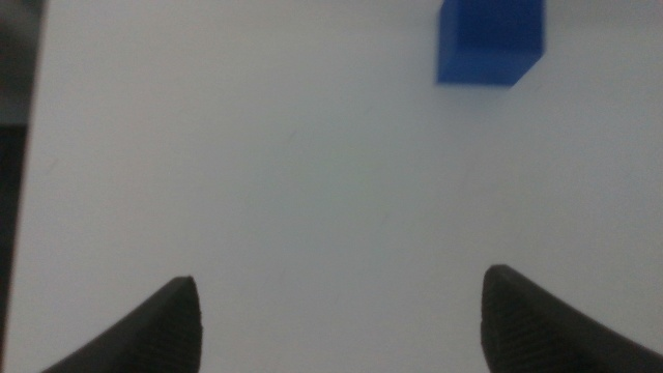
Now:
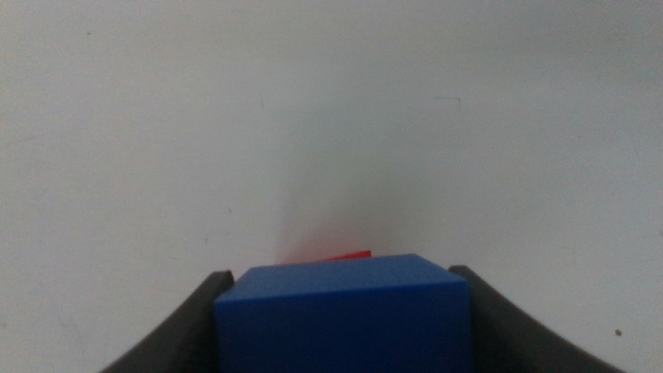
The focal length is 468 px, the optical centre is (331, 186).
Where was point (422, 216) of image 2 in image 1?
out of view
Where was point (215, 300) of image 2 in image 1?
on the gripper
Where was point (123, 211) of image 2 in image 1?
[596, 246]
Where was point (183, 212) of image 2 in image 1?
[647, 245]
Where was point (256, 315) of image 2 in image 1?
moved
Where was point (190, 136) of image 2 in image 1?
[640, 178]
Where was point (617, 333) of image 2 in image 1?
out of view
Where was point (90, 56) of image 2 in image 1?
[542, 112]
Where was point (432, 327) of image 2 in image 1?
moved
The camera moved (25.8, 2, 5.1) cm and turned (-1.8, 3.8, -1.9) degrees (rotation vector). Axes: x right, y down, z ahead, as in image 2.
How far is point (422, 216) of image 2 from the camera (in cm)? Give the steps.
Same point in image 1: out of view, so can't triangulate
Depth by eye ≈ 26.8 cm
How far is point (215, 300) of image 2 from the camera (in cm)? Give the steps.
Same point in image 1: it moves with the camera, so can't triangulate
Depth by eye ≈ 10.2 cm
